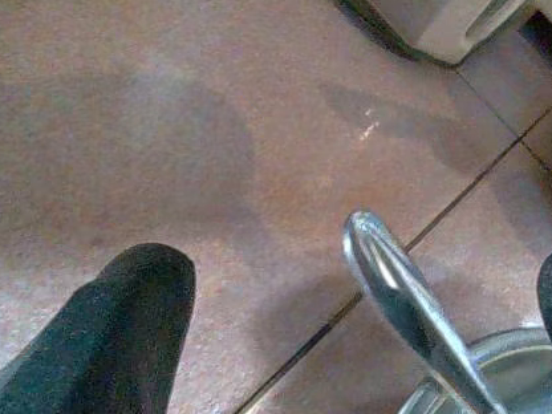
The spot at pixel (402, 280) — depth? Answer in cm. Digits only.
11.4

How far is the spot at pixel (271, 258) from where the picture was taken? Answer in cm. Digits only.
15.4

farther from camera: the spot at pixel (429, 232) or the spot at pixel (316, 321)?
spot at pixel (429, 232)

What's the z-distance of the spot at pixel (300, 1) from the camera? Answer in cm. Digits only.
23.5

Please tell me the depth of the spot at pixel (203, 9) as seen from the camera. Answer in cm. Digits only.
20.3

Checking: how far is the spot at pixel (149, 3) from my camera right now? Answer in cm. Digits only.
19.3

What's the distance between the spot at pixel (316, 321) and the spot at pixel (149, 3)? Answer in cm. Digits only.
12.3

